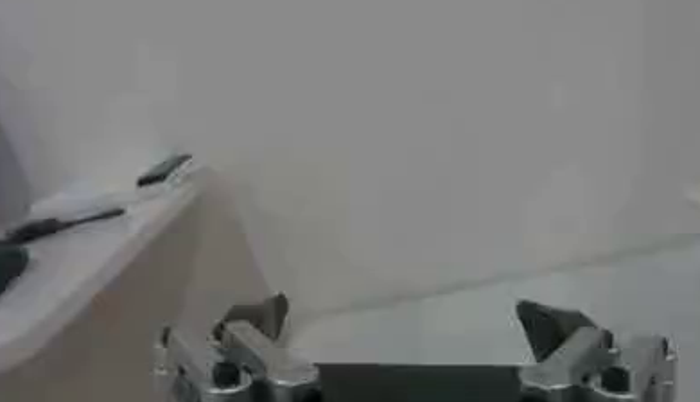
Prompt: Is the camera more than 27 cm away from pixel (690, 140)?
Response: Yes.

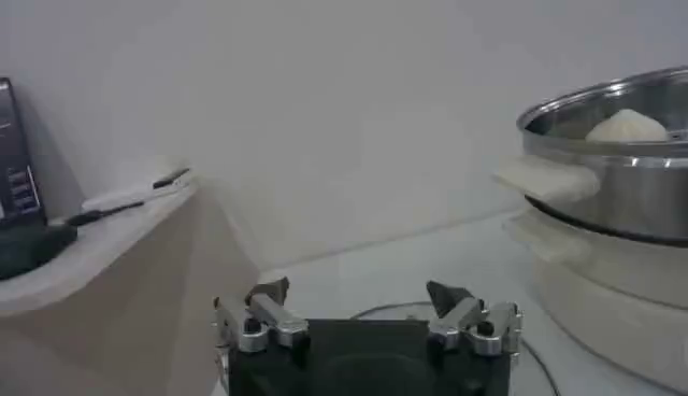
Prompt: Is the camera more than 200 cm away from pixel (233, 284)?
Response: No.

